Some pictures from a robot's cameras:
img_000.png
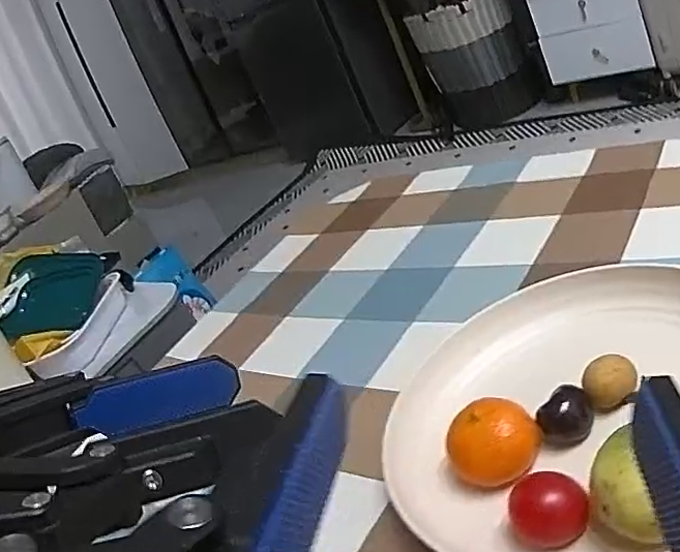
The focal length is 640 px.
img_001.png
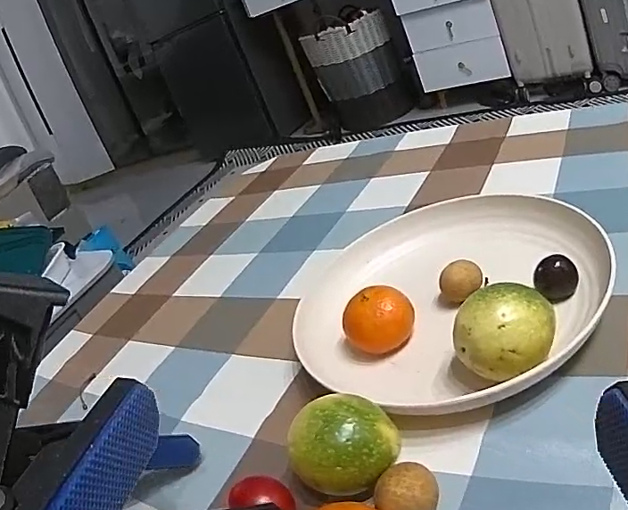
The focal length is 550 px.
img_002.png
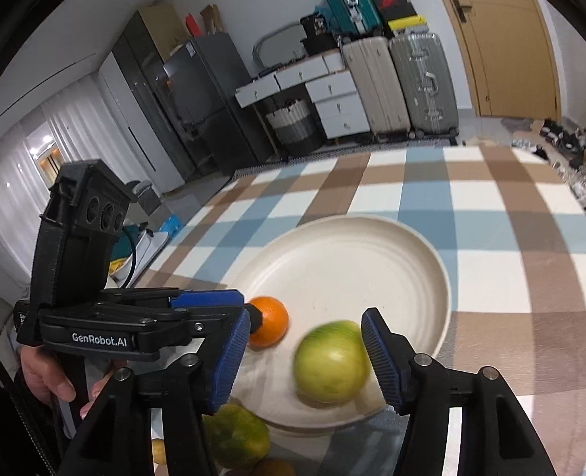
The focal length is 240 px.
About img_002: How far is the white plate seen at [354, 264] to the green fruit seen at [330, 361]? ~12 cm.
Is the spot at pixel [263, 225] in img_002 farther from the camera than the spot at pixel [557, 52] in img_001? No.
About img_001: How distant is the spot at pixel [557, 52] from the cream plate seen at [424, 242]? ~166 cm.
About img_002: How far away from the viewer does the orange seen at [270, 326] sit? ~18 cm.
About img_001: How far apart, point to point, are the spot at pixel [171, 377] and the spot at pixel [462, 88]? ~193 cm.
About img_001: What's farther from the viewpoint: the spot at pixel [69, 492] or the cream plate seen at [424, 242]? The cream plate seen at [424, 242].
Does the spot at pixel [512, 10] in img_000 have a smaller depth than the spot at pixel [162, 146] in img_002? Yes.
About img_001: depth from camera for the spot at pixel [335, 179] ~62 cm.
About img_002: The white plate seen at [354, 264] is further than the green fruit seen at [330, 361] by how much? ~11 cm.
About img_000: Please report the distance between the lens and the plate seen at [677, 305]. ~31 cm.
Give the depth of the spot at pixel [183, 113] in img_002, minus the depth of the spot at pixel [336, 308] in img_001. 195 cm.
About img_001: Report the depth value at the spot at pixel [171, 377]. ~41 cm.
